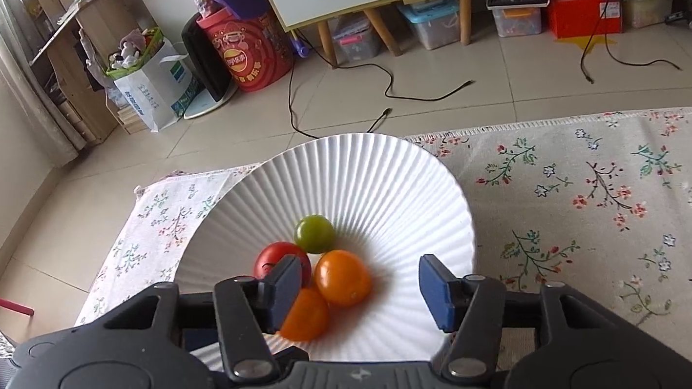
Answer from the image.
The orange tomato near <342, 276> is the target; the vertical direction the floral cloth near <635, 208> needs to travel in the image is down.
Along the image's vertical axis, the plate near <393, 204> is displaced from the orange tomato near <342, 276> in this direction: up.
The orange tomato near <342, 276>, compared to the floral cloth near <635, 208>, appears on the left side in the image.
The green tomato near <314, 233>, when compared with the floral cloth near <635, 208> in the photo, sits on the left.
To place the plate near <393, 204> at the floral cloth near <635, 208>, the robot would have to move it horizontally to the right in the image.
